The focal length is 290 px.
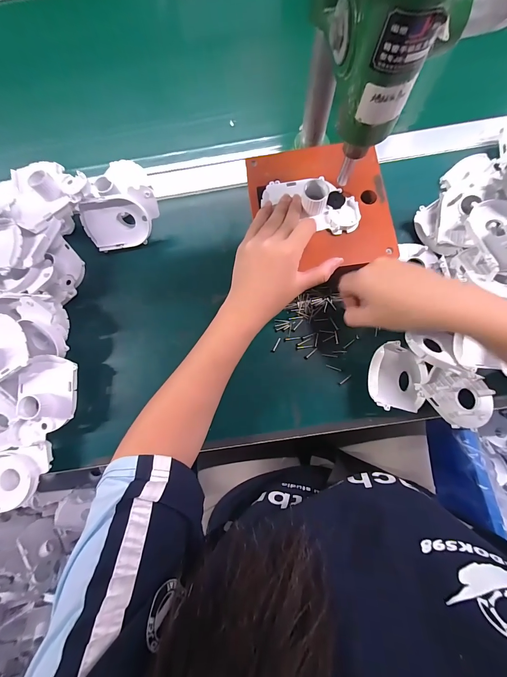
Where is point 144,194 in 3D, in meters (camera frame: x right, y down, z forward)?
(-0.137, -0.181, 0.364)

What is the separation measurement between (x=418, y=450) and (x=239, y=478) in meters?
0.309

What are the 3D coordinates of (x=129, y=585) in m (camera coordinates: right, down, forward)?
(-0.088, 0.174, 0.204)

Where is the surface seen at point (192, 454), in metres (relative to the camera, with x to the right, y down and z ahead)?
(-0.067, 0.126, 0.316)

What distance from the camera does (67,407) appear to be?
336 mm

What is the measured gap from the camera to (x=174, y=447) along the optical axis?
29.3 centimetres

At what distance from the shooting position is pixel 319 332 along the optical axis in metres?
0.367

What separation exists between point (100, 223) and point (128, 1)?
1.734 metres

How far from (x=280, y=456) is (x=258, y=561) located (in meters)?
0.332

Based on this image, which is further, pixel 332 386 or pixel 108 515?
pixel 332 386

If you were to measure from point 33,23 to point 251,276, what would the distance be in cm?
188.1

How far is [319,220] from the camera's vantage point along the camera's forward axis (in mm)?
318

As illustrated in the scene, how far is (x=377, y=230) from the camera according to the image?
31.5 centimetres

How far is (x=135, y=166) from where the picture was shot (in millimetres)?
406

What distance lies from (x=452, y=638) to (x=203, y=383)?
0.246 metres

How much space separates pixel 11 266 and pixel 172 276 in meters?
0.182

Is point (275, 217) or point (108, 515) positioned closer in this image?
point (108, 515)

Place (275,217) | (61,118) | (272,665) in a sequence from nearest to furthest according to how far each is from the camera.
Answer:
(272,665), (275,217), (61,118)

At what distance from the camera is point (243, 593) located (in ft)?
0.630

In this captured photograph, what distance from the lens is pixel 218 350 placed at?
0.294m

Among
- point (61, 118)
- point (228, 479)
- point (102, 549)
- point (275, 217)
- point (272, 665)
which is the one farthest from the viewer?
point (61, 118)

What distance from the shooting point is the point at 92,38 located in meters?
1.363

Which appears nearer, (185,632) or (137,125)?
(185,632)
